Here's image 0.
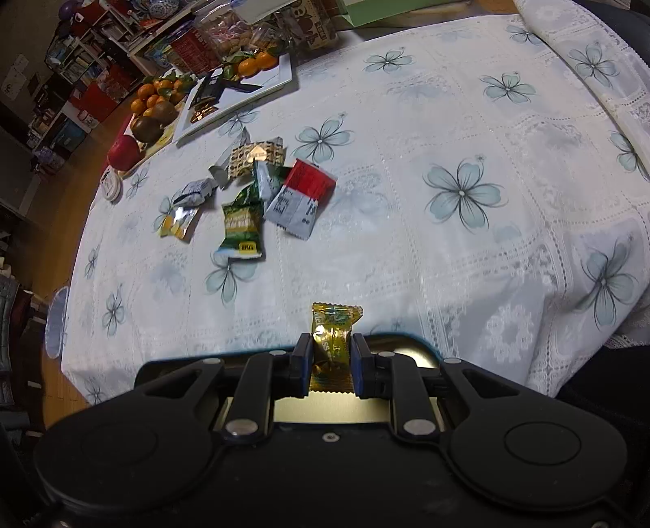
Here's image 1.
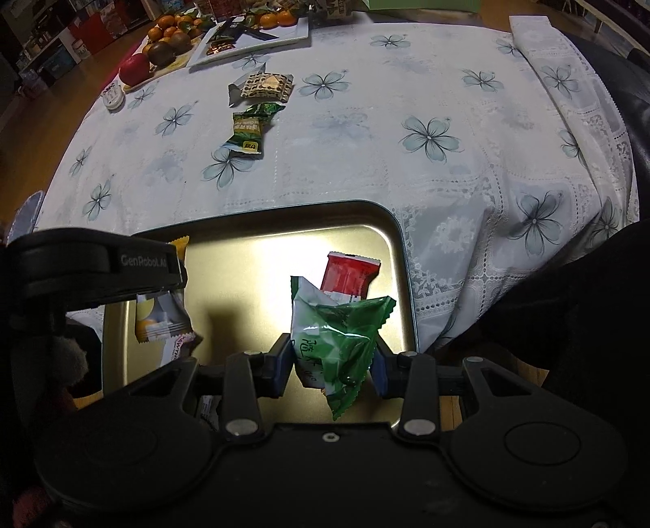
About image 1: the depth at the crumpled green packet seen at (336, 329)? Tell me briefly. Estimated at 0.133 m.
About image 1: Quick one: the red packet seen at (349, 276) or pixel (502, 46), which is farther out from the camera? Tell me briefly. The farther one is pixel (502, 46).
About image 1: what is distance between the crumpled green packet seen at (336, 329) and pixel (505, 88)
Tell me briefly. I'd say 0.462 m.
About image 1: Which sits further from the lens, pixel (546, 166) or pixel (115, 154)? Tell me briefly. My answer is pixel (115, 154).
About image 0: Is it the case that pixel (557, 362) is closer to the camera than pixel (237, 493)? nope
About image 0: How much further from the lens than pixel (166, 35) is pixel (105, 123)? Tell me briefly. by 0.418 m
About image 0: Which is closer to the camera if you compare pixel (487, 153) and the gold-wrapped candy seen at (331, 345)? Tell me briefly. the gold-wrapped candy seen at (331, 345)
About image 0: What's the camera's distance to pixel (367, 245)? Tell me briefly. Around 0.269 m.
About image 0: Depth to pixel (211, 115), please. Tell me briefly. Pixel (211, 115) sits about 0.431 m away.
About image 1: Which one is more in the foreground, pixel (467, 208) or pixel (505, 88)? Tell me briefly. The closer one is pixel (467, 208).
